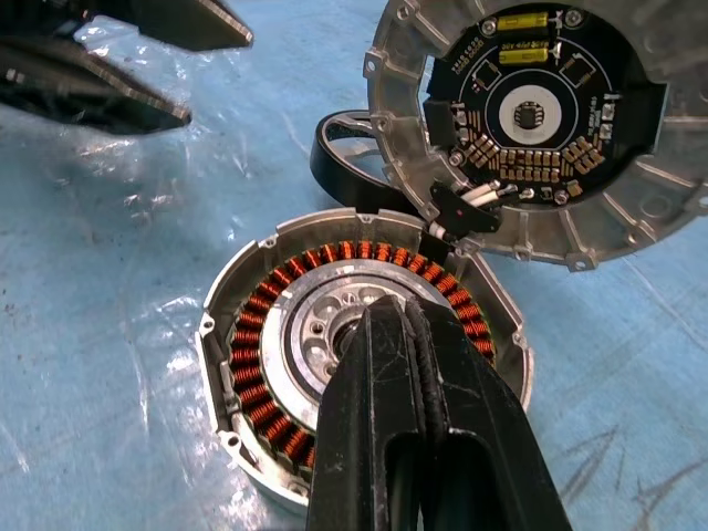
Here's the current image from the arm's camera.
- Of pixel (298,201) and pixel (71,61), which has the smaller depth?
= pixel (71,61)
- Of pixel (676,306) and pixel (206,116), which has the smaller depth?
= pixel (676,306)
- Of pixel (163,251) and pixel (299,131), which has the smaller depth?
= pixel (163,251)
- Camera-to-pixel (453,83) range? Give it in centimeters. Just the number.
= 12.1
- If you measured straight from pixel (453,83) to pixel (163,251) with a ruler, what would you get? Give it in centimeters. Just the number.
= 13.1
